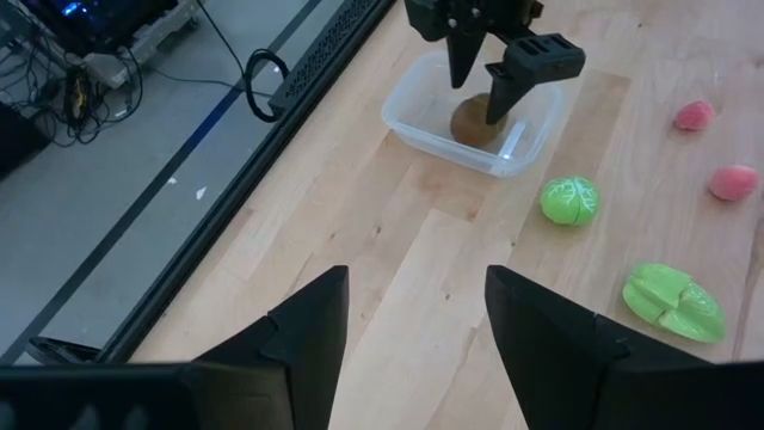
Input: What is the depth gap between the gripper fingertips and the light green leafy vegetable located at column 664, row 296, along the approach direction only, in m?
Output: Roughly 0.162 meters.
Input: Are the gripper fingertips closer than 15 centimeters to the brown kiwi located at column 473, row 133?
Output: Nope.
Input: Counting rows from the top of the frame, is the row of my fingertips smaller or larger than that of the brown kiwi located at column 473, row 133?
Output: Larger.
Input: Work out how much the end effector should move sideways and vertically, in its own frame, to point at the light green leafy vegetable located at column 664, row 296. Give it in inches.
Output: 8.1 inches right; 4.0 inches down.
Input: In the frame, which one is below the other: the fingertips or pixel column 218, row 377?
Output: Pixel column 218, row 377.
